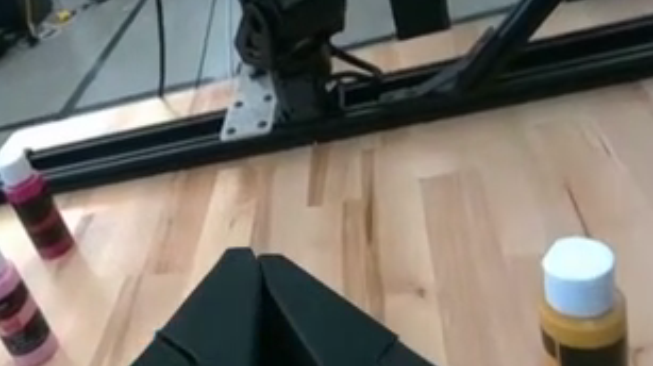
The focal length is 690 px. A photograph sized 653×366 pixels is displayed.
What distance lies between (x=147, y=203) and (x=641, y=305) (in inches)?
15.35

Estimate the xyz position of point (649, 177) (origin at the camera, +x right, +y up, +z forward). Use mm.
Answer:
(206, 4, 496)

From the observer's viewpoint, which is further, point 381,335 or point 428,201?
point 428,201

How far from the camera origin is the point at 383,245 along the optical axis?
497 mm

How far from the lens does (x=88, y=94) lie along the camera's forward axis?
10.594ft

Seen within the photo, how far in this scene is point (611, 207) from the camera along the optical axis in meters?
0.480

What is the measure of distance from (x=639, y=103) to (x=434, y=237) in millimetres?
202

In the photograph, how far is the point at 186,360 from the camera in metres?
0.069

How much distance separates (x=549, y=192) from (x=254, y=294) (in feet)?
1.464

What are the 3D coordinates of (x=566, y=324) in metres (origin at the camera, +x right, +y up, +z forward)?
(0.097, -0.059, 0.312)

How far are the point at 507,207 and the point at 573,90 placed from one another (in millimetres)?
155

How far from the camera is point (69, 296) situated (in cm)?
52.4

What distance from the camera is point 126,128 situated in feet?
2.409

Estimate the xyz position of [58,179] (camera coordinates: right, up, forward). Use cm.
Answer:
(-27.2, 0.3, 66.5)

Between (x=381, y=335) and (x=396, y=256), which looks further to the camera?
(x=396, y=256)

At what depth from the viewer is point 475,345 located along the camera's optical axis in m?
0.409

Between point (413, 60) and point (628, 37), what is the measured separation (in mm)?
181

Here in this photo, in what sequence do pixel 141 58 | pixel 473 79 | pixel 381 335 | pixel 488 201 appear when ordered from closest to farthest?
pixel 381 335, pixel 488 201, pixel 473 79, pixel 141 58

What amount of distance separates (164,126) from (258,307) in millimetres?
633

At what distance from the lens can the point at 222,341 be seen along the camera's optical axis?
74mm

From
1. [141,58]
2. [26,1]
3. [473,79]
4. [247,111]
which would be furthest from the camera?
[26,1]

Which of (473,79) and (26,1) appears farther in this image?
(26,1)

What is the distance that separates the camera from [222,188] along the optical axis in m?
0.606
